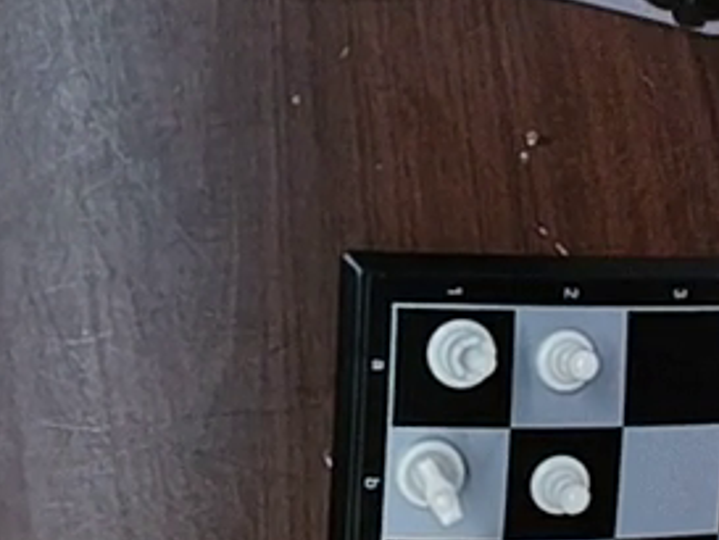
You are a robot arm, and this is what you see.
please estimate depth for point (269, 225)
(in m) Return JSON.
Answer: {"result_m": 0.252}
I'd like the distance from the camera to point (22, 85). (in m) Return JSON.
Answer: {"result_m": 0.252}
Kindly provide the distance between point (269, 225) and point (496, 325). (in m) Return JSON.
Answer: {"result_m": 0.069}
